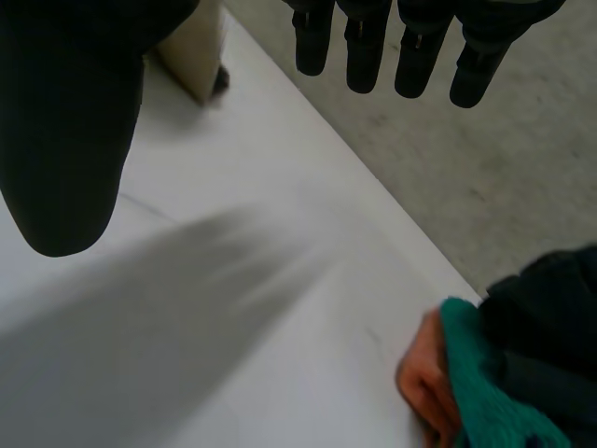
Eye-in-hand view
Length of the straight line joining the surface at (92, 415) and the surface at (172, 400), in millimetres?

~34 millimetres

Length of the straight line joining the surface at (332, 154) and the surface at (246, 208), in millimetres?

~302 millimetres

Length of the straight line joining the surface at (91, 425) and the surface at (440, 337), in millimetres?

~285 millimetres

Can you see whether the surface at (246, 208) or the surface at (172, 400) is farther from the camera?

the surface at (246, 208)

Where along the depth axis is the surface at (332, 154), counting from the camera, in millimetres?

~576 millimetres

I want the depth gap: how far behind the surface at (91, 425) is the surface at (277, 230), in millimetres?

~176 millimetres

